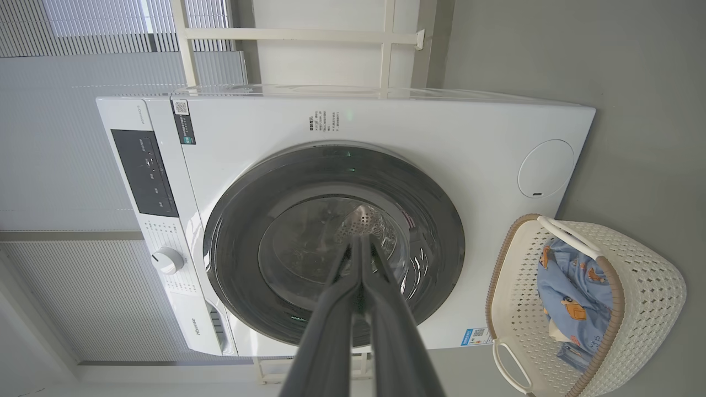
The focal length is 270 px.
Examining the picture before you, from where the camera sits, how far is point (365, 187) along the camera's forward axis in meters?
0.42

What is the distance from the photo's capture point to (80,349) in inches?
86.66

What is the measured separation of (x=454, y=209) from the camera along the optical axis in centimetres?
43.9

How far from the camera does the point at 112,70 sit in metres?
1.10

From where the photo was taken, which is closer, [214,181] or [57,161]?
[214,181]

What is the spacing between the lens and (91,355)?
224.5cm

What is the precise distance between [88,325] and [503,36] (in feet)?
10.39

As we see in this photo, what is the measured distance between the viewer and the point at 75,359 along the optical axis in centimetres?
225.6

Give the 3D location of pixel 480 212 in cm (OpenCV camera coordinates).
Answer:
(23.1, 2.6, 49.1)

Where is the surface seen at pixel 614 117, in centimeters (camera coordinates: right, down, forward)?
(40.9, -12.6, 40.6)

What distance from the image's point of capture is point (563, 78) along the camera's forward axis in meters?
0.50

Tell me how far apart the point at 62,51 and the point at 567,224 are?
1.76 metres

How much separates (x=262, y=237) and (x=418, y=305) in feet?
1.09

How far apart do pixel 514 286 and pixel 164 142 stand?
674mm

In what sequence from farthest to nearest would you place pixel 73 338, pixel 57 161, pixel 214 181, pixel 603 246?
pixel 73 338 > pixel 57 161 > pixel 214 181 > pixel 603 246

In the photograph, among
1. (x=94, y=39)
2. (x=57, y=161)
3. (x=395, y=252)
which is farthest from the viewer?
(x=57, y=161)

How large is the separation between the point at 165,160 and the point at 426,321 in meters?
0.61

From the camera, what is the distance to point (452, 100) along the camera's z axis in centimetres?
40.6

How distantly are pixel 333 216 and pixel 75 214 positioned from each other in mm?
1825

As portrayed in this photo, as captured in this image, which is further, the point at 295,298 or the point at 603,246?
the point at 295,298

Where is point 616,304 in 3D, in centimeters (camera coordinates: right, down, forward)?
(29.3, 11.9, 28.7)

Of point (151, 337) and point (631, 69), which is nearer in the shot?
point (631, 69)

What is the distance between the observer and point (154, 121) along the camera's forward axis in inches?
16.07
